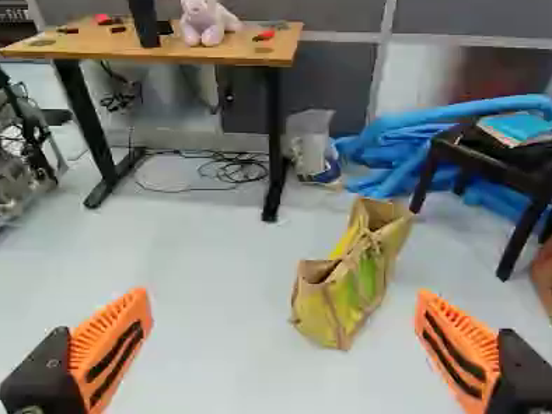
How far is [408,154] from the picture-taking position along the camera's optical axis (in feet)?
5.37

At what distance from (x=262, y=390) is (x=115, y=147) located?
1.75 metres

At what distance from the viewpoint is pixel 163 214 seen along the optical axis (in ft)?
5.21

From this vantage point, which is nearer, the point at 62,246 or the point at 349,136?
the point at 62,246

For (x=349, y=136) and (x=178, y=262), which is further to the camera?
(x=349, y=136)

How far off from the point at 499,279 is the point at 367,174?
0.82m

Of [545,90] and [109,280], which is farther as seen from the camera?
[545,90]

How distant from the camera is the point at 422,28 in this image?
1.59 metres

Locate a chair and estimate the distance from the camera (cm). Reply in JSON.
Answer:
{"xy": [493, 164], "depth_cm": 114.0}

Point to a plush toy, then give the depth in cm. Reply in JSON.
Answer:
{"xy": [203, 13], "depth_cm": 119.5}

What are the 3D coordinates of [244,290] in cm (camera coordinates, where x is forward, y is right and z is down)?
(122.8, -11.8, 31.1)

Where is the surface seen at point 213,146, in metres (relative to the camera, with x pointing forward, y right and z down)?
(2.033, -0.372, -0.358)

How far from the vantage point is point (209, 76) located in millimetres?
1805

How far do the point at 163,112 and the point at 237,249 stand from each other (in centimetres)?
103.5

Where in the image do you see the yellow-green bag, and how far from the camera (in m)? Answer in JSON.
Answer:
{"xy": [341, 286], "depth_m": 0.975}

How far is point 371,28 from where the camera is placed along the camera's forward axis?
5.349 ft

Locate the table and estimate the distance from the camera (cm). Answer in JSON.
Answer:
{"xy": [93, 46], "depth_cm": 122.5}

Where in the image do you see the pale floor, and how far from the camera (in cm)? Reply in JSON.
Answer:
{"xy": [187, 244], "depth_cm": 143.2}

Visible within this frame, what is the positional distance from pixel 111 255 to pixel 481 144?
1470 mm

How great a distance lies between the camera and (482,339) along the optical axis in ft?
0.33

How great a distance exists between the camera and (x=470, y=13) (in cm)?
153.1

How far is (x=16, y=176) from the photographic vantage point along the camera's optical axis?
1536 millimetres

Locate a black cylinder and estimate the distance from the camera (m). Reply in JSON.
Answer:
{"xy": [145, 21], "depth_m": 1.169}
